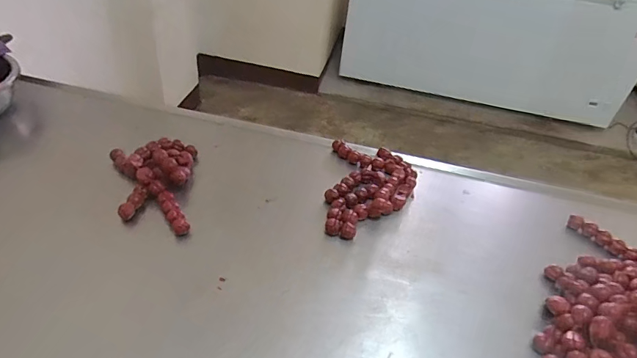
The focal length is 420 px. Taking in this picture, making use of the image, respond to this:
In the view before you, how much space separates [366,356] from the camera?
2.424ft

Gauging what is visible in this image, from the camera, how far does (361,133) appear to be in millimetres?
2654

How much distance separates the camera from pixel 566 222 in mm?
1042

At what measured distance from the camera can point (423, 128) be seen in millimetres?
2760

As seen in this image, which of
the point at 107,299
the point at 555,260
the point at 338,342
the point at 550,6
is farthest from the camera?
the point at 550,6

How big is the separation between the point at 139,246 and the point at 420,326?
0.593 m

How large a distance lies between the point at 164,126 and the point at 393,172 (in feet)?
1.977

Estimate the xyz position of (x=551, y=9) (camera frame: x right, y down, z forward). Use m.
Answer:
(1.357, -0.985, 2.475)

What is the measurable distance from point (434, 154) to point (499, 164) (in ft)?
1.197

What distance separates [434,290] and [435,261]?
0.259 ft

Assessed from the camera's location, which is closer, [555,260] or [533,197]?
[555,260]

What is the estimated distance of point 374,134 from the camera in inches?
105.52

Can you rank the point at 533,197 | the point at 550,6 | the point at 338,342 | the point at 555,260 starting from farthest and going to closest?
the point at 550,6 > the point at 533,197 > the point at 555,260 > the point at 338,342

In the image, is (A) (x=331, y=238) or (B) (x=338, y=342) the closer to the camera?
(B) (x=338, y=342)

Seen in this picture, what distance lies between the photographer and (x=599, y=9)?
2.351m

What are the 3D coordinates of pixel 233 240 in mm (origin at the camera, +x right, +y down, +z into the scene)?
(-182, 132, 906)

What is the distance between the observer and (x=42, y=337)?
78.9 centimetres

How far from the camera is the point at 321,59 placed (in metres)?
2.858

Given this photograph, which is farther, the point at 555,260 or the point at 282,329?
the point at 555,260

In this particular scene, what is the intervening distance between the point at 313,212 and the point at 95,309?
0.494m

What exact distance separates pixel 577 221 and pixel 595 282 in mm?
227

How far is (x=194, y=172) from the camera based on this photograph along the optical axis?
1.046m

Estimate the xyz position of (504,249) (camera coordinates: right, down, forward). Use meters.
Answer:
(0.422, 0.159, 0.963)
